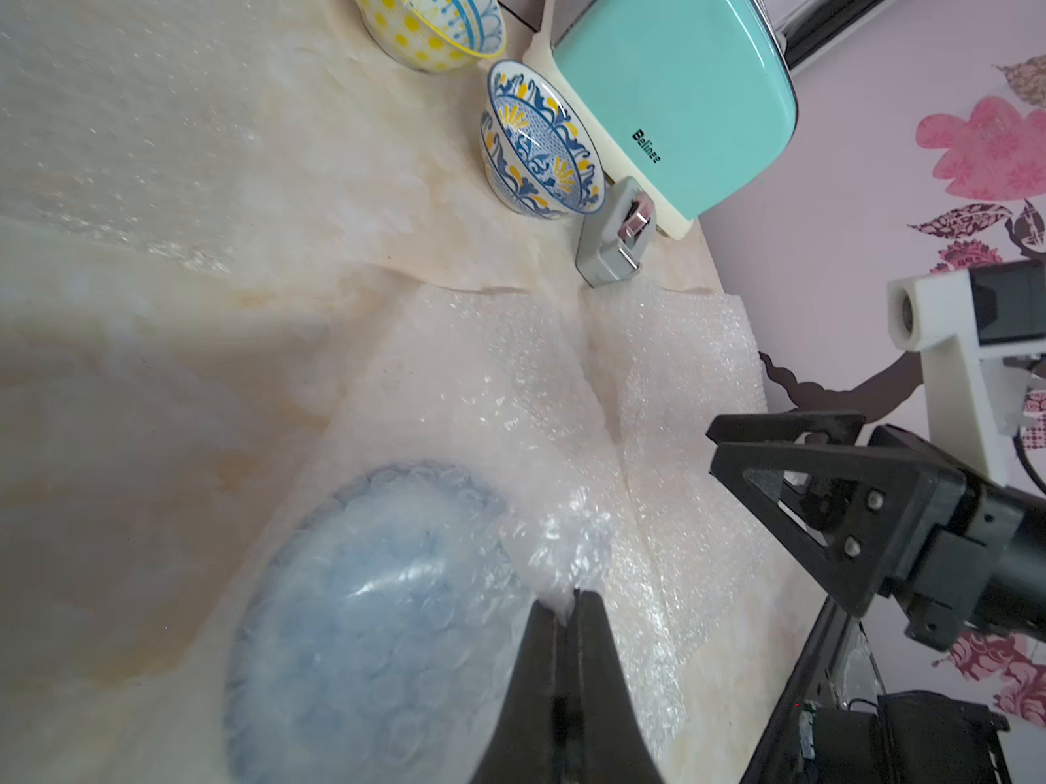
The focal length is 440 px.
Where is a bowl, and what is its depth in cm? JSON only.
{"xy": [530, 178], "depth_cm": 30.2}
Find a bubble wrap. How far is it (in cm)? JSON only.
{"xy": [674, 371], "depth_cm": 47.8}
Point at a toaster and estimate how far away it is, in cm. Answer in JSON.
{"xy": [669, 74], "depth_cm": 40.5}
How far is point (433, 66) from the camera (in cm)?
30.6
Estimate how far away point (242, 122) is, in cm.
21.9
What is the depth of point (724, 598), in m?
0.405
